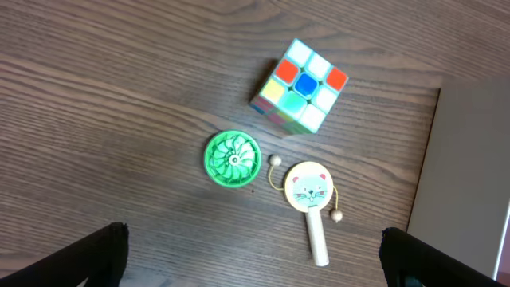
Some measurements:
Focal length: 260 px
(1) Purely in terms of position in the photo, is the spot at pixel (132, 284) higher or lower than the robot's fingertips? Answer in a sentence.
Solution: The spot at pixel (132, 284) is lower in the photo.
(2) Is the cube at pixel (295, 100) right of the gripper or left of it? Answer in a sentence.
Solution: The side of the gripper that the cube at pixel (295, 100) is on is the right.
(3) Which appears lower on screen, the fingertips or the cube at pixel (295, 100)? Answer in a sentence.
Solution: The fingertips are lower in the photo.
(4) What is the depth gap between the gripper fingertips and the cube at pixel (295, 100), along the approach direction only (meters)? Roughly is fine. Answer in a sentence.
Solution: In the pointing direction, the distance still to close between the jaws and the cube at pixel (295, 100) is 0.13 m.
